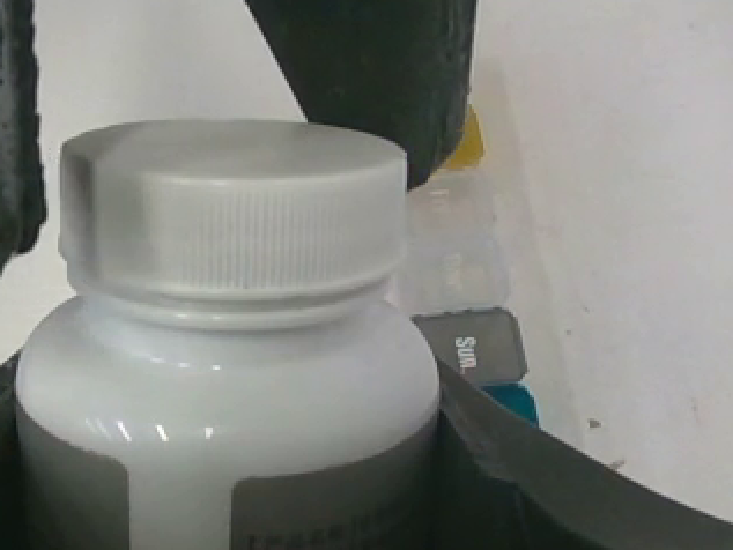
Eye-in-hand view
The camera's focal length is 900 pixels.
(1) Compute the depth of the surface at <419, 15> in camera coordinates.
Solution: 11.0 cm
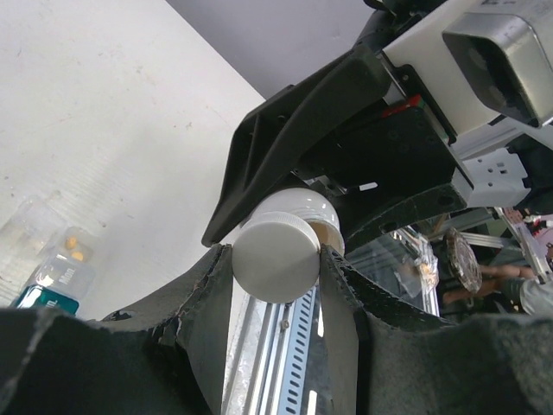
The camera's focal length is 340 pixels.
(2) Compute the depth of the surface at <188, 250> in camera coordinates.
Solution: 39.4 cm
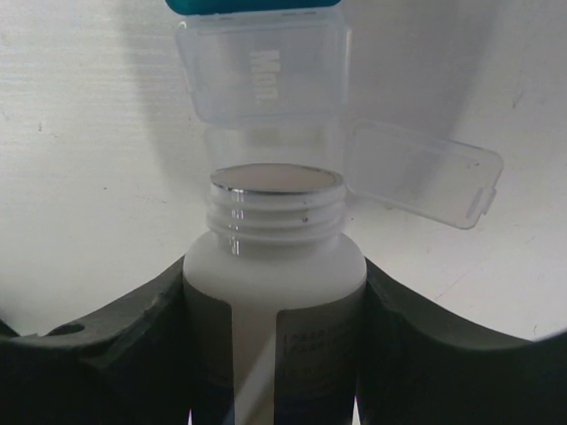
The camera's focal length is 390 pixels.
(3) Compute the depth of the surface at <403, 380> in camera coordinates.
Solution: 7.4 cm
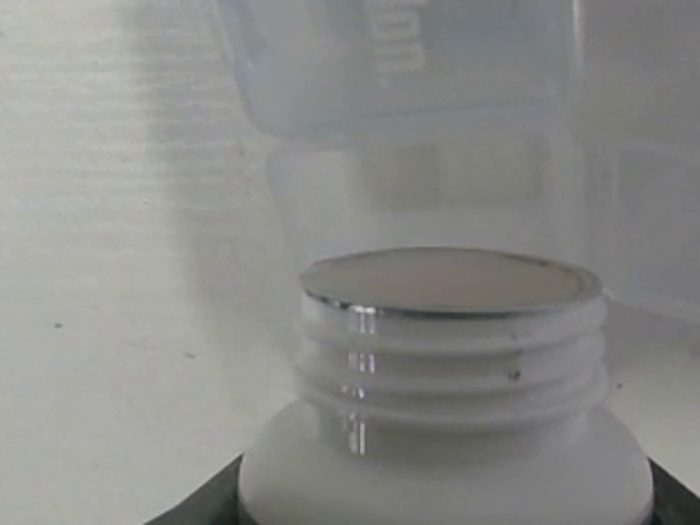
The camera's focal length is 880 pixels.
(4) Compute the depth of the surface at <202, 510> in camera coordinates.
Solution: 10.6 cm
